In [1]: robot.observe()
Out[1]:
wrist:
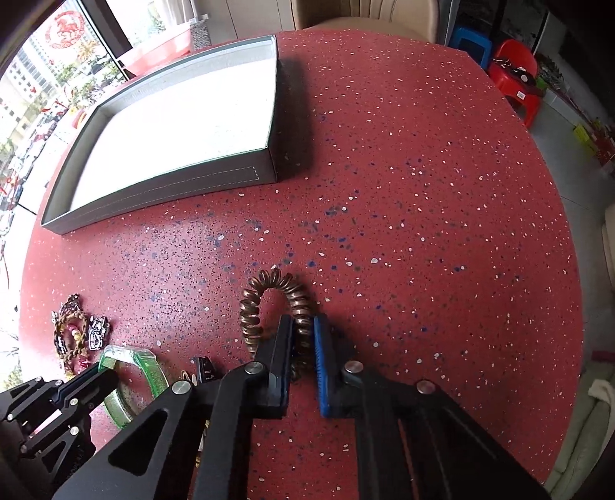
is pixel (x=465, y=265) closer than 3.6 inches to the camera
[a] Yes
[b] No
b
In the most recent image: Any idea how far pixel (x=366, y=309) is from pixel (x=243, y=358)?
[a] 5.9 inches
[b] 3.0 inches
b
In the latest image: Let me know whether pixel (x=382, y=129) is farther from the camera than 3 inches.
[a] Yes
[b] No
a
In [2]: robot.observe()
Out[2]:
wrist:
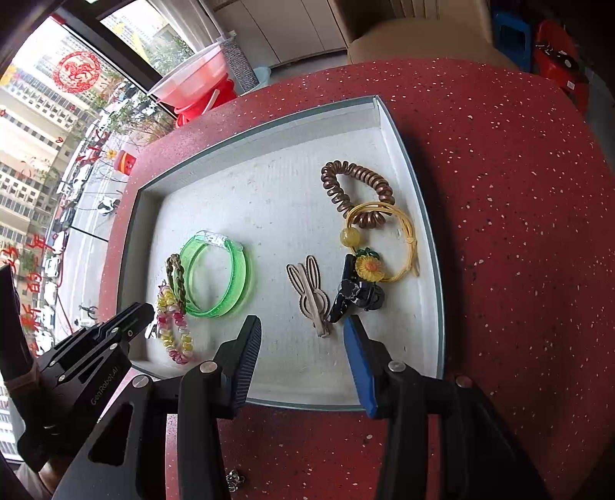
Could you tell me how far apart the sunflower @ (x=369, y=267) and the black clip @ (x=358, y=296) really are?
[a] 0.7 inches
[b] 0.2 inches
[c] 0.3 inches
a
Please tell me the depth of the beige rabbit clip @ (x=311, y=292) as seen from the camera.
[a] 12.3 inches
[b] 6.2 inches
b
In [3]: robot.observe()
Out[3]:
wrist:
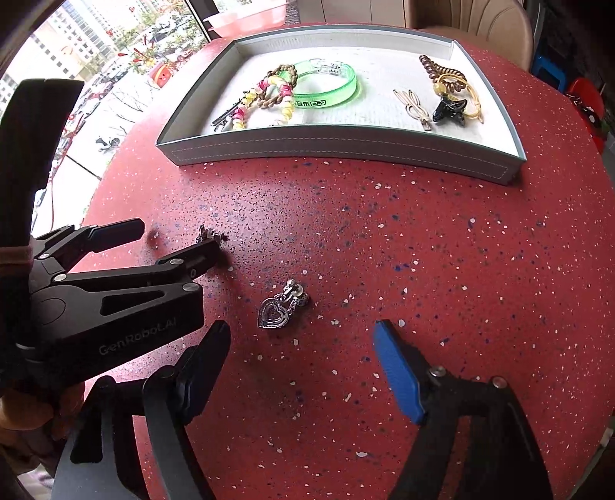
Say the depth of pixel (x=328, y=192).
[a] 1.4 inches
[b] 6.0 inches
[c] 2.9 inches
b
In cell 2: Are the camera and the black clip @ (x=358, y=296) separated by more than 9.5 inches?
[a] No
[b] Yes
a
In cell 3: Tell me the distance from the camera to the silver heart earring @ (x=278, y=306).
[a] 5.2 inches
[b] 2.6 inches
a
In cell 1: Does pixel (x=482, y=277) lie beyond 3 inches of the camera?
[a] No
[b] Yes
b
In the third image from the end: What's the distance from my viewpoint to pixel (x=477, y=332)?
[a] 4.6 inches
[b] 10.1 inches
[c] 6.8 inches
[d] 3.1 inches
a
